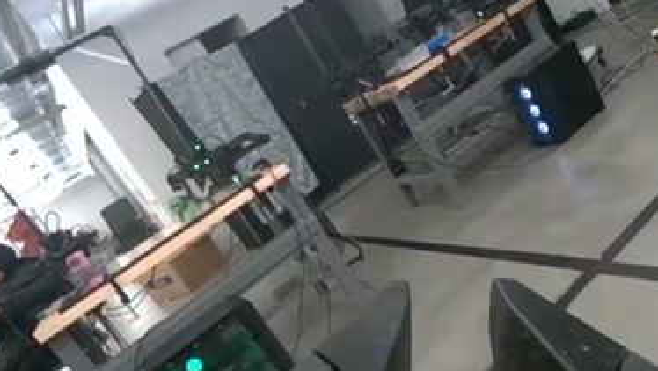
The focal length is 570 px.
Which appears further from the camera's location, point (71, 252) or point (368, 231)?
point (368, 231)

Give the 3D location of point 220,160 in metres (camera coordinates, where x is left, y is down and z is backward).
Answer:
(0.542, -0.123, -3.039)

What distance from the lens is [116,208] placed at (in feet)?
12.71

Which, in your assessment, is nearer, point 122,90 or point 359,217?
point 122,90

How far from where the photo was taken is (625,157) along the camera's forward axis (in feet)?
8.73

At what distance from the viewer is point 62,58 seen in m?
3.90

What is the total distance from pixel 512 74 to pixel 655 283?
1.99 meters

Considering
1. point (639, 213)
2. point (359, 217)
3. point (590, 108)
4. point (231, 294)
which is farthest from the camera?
point (359, 217)

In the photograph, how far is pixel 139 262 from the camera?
2551mm

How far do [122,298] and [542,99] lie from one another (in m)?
2.53

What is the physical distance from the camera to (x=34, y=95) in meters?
3.81

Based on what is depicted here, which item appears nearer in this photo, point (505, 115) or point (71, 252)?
point (71, 252)

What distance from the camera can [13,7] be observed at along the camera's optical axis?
4.10 metres

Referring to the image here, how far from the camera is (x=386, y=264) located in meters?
3.31

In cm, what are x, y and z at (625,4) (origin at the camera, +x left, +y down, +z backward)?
(-263.9, -162.0, -481.2)

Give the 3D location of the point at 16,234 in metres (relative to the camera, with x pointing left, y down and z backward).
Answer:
(1.795, 0.293, -3.554)

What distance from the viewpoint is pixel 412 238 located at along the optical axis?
3454 millimetres

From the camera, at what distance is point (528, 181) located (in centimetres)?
313.4

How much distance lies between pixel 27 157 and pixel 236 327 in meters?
2.10

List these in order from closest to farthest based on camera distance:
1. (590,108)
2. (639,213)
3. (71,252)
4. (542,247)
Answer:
(639,213)
(542,247)
(71,252)
(590,108)

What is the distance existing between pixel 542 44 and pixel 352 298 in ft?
6.78

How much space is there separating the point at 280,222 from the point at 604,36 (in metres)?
3.21

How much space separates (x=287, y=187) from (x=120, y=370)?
110.4 cm
